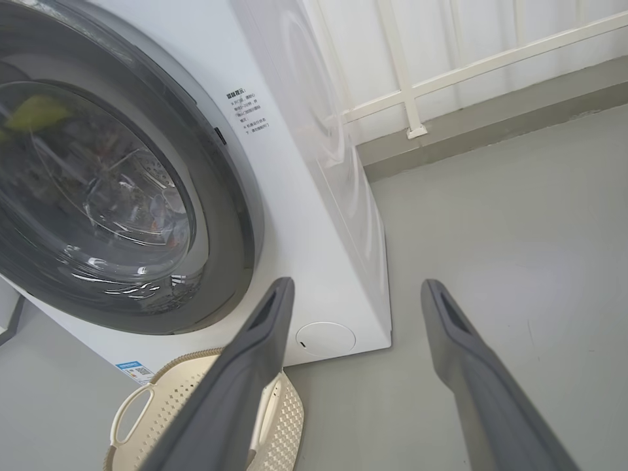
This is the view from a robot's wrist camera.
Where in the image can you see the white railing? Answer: <452, 72>
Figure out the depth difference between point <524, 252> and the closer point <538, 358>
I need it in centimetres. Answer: 15.6
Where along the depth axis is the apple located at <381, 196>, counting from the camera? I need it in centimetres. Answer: Can't see any apple.
